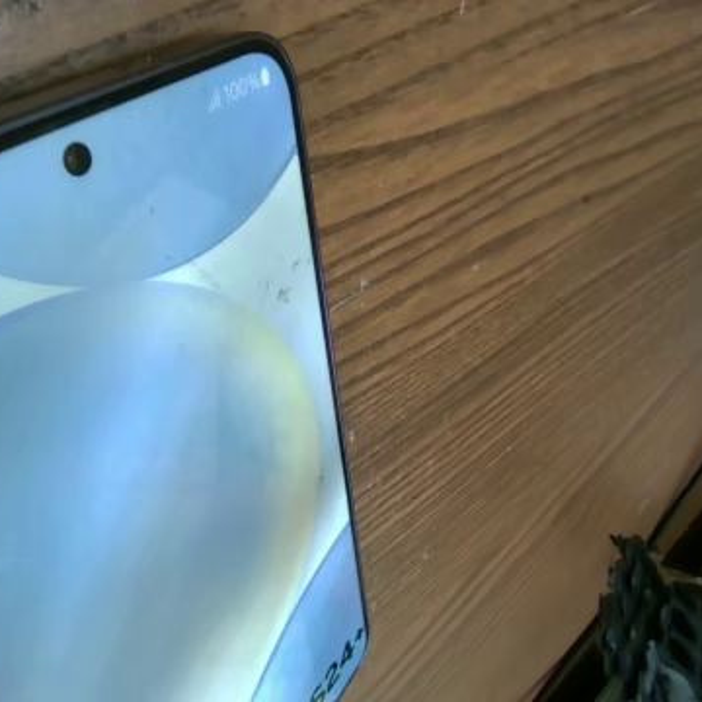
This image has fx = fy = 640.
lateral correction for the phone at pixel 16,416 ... left
